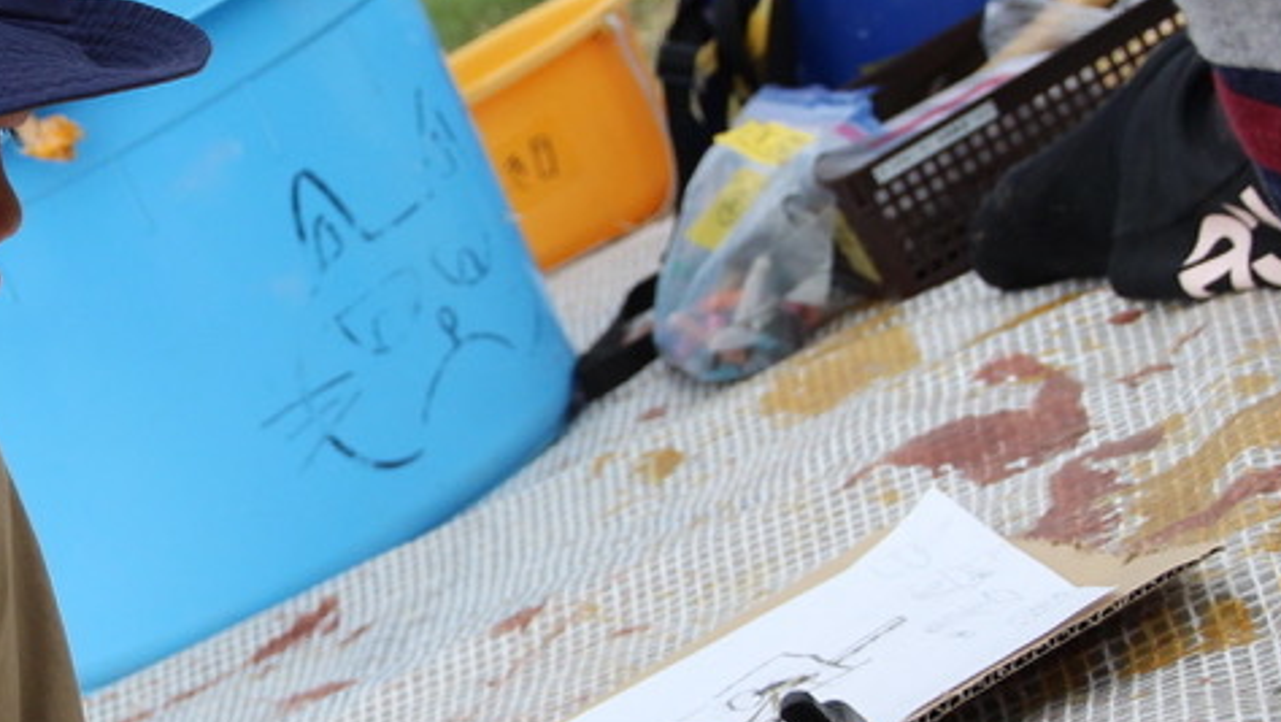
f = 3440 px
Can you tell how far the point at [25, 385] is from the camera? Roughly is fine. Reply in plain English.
The z-distance from the camera to the point at [25, 385] is 2.1m.
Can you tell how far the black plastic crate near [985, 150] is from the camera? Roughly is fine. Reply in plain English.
The z-distance from the camera to the black plastic crate near [985, 150] is 2.1m.
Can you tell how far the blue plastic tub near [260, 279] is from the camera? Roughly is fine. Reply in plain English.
The z-distance from the camera to the blue plastic tub near [260, 279] is 2.1m.
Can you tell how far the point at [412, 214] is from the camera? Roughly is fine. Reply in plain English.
The z-distance from the camera to the point at [412, 214] is 2.2m.
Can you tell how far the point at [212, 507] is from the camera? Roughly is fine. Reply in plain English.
The z-distance from the camera to the point at [212, 507] is 2.2m.
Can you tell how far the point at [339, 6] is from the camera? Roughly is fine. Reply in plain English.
The z-distance from the camera to the point at [339, 6] is 2.1m.
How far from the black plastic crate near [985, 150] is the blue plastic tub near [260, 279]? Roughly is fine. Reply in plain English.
The estimated distance from the black plastic crate near [985, 150] to the blue plastic tub near [260, 279] is 0.4m.
